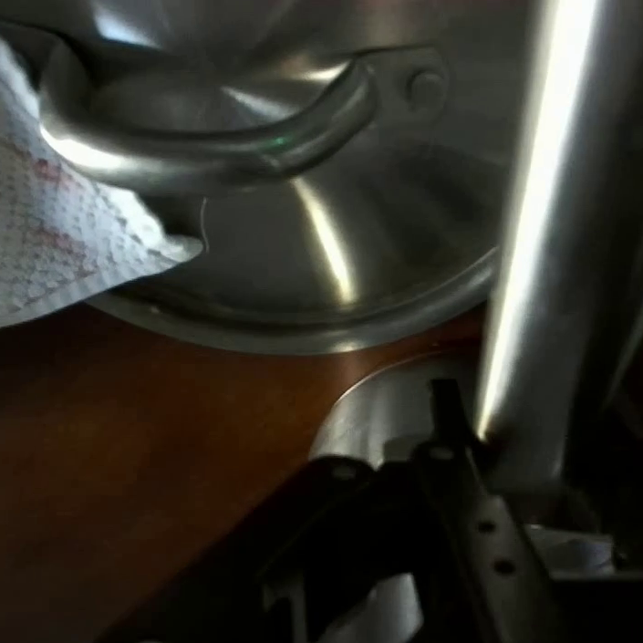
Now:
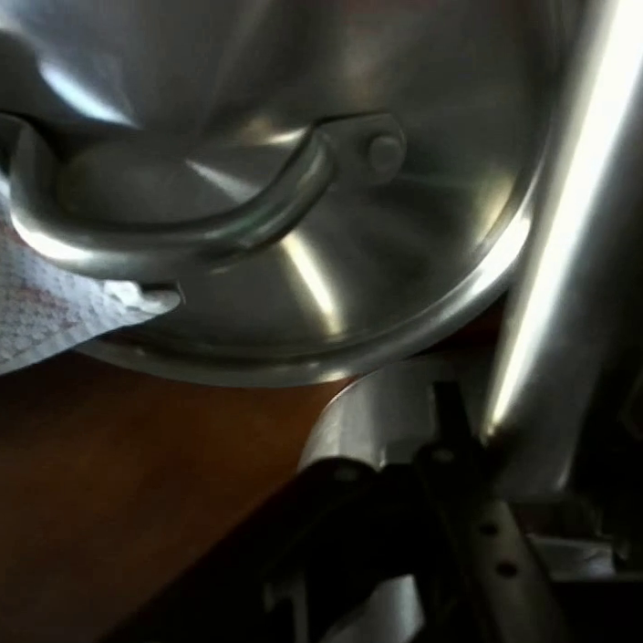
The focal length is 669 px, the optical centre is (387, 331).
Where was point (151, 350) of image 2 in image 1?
[167, 309]
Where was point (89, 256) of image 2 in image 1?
[119, 162]
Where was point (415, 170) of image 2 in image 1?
[455, 117]
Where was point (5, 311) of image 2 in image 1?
[21, 255]
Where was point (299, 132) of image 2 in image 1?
[340, 68]
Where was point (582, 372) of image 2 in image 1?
moved
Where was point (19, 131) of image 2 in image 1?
[53, 47]
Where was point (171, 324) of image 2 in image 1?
[189, 280]
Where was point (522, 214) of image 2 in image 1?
hidden
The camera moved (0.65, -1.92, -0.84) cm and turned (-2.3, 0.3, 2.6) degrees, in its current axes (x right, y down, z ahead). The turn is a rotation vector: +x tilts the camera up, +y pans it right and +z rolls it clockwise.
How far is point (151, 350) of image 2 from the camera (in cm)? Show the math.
Same point in image 1: (167, 309)
Lens distortion: small
Without the rotation = (167, 309) rotated by (2.3, -0.3, -2.6) degrees = (161, 292)
Disparity in y = 292 - 350 = -58 px
Pixels from centre = 292 - 331 = -39 px
Depth = (focal length * move down - pixels from centre * move ahead) / disparity = (669 * (-1.92) - (-39) * (-0.84)) / (-58) = (-1284.48 - 32.76) / (-58) = -1317.24 / (-58) = 22.7 cm
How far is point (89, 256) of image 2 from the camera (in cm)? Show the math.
Same point in image 1: (119, 162)
Lens distortion: small
Without the rotation = (119, 162) rotated by (2.3, -0.3, -2.6) degrees = (104, 145)
Disparity in y = 145 - 256 = -111 px
Pixels from centre = 145 - 331 = -186 px
Depth = (focal length * move down - pixels from centre * move ahead) / disparity = (669 * (-1.92) - (-186) * (-0.84)) / (-111) = (-1284.48 - 156.24) / (-111) = -1440.72 / (-111) = 13.0 cm
